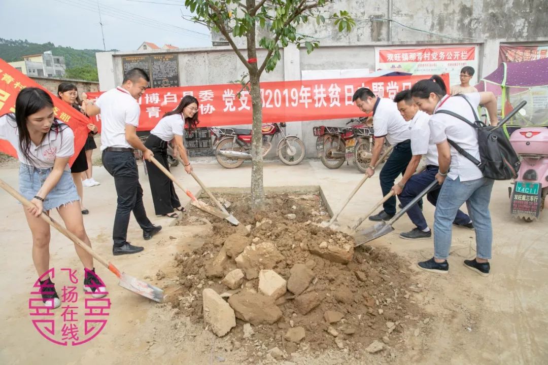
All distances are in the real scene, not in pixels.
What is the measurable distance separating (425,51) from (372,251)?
6.44 meters

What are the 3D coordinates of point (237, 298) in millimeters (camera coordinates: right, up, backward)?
(-268, -843, -2533)

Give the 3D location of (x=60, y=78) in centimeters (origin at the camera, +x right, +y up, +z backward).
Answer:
(-904, 438, -1472)

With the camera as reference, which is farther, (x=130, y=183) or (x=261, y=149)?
(x=261, y=149)

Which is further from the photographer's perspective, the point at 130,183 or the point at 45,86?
the point at 45,86

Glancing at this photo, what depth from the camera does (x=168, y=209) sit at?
15.3 ft

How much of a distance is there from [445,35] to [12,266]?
446 inches

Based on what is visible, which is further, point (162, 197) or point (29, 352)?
point (162, 197)

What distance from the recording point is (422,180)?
12.1 ft

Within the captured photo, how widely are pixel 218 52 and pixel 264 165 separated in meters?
2.82

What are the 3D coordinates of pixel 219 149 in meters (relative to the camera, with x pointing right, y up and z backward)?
(-1.16, 0.70, -7.38)

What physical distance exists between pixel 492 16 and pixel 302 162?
730cm

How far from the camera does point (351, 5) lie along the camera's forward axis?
1012cm

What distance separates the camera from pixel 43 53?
4638cm

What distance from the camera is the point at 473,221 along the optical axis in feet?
10.1

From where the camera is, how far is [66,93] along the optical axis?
5105mm

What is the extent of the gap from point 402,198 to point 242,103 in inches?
178

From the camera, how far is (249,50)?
4098 millimetres

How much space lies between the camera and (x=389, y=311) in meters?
2.58

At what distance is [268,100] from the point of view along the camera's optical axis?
7.31m

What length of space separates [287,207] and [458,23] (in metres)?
8.79

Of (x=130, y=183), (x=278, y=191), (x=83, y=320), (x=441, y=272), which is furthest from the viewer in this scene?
(x=278, y=191)

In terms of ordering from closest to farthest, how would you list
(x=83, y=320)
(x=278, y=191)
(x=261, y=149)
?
1. (x=83, y=320)
2. (x=261, y=149)
3. (x=278, y=191)
